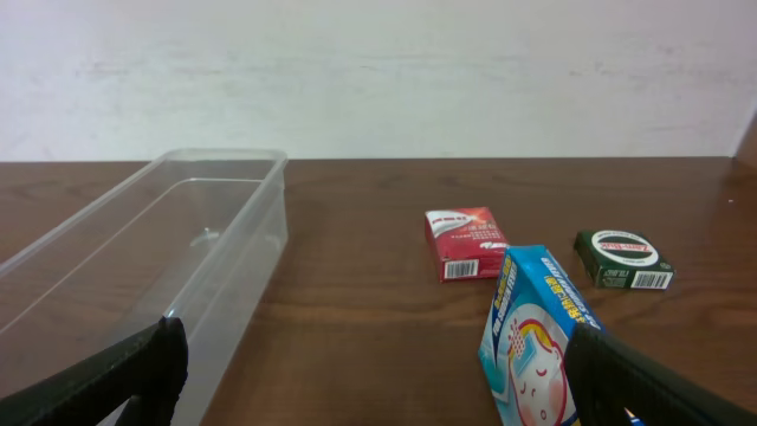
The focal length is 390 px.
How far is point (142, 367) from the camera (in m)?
0.08
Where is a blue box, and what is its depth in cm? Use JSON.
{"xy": [538, 343], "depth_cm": 20.0}
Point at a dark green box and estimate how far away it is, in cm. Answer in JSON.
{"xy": [625, 259], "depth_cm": 34.3}
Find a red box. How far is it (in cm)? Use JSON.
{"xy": [465, 244], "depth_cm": 35.5}
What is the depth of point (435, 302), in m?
0.34
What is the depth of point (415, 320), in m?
0.32
